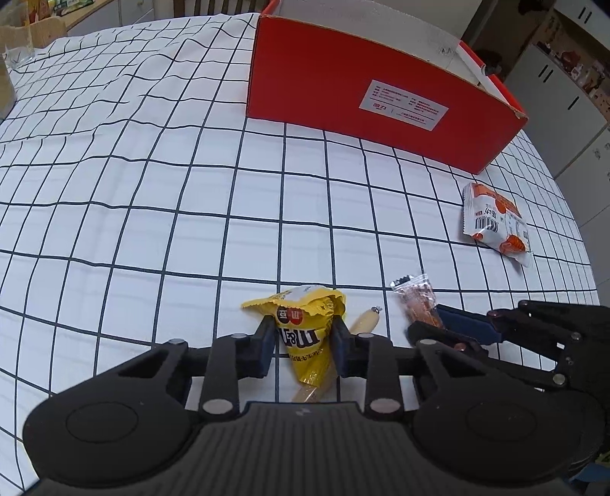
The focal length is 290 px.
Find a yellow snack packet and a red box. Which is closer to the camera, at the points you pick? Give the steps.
Yellow snack packet: pixel (304, 310), depth ~ 13.2 cm
Red box: pixel (365, 69), depth ~ 19.3 cm
Compare the depths: 13.2 < 19.3
Closer to the camera: yellow snack packet
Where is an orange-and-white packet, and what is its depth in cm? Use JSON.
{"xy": [494, 221], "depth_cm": 22.6}
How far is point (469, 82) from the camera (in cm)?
18.3
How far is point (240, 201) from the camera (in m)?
0.206
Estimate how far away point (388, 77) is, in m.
0.197
